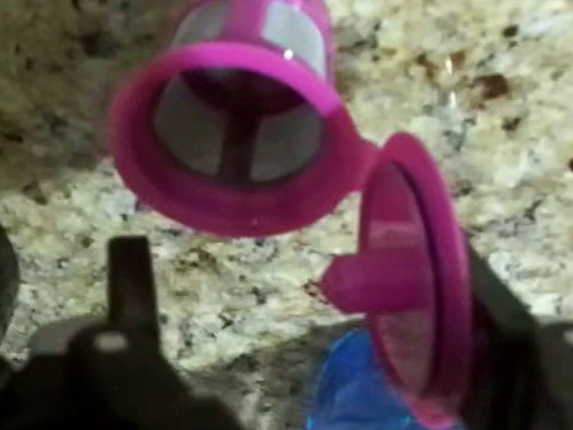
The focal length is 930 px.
The spot at pixel [1, 425] and the spot at pixel [572, 51]: which of them is farther from the lens? Answer in a sentence. -> For the spot at pixel [1, 425] versus the spot at pixel [572, 51], the deeper object is the spot at pixel [572, 51].
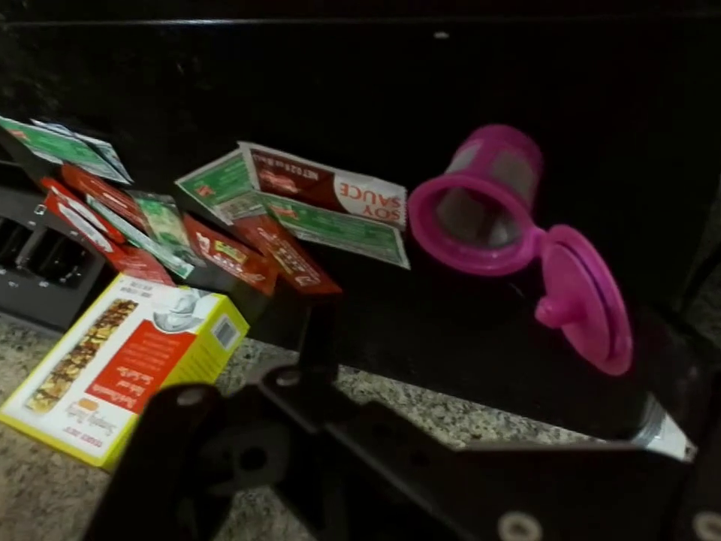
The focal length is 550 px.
The spot at pixel [391, 312] and the spot at pixel [556, 218]: which of them is farther from the lens? Answer in a sentence. -> For the spot at pixel [391, 312] versus the spot at pixel [556, 218], the deeper object is the spot at pixel [391, 312].
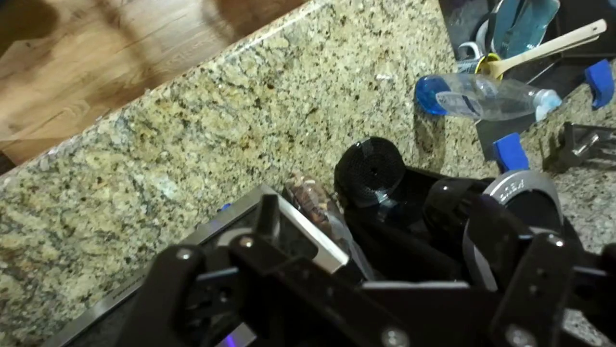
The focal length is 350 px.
The spot at pixel [143, 70] and the spot at pixel [356, 46]: which of them is farther from the lens? Answer in a sentence. -> For the spot at pixel [143, 70] versus the spot at pixel [356, 46], the deeper object is the spot at pixel [143, 70].
